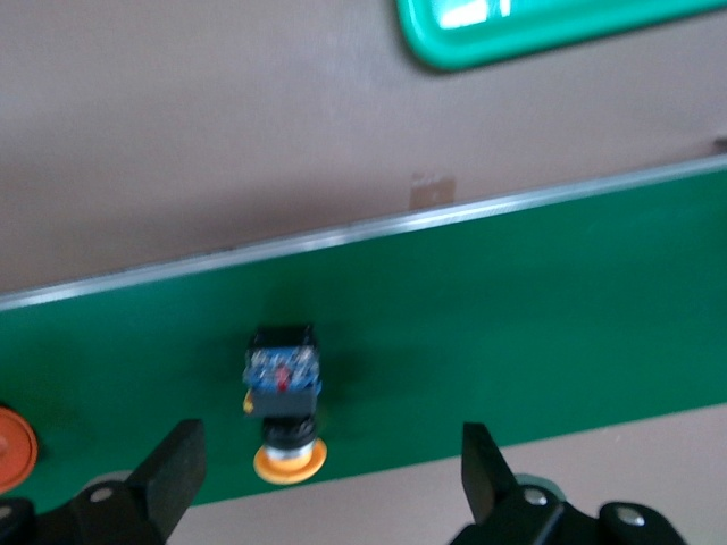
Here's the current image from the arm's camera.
Robot, how far are your fingertips from the yellow-capped push-button switch seen at (283, 397)? I need it in cm. The yellow-capped push-button switch seen at (283, 397) is located 6.5cm from the end effector's fingertips.
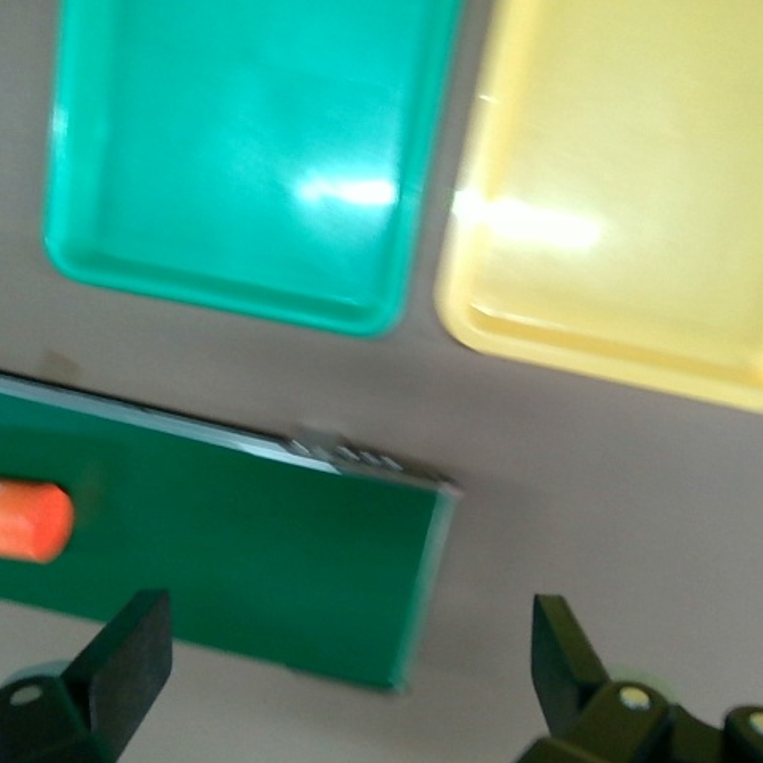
Robot, how far are your fingertips from the yellow tray seen at (680, 176)? I need it in cm. The yellow tray seen at (680, 176) is located 38.2cm from the end effector's fingertips.
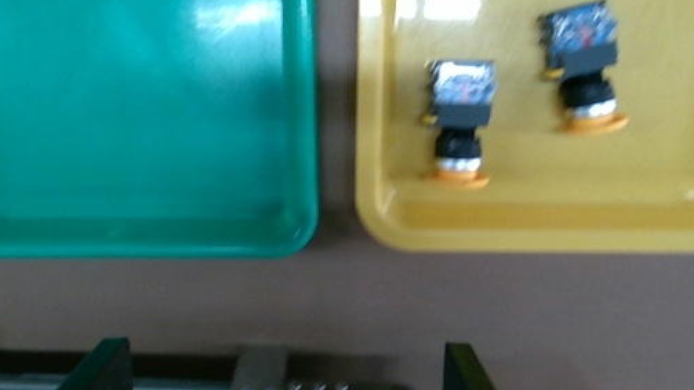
Robot, how far are your fingertips from the green tray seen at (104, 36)? I need it in cm. The green tray is located 26.4cm from the end effector's fingertips.
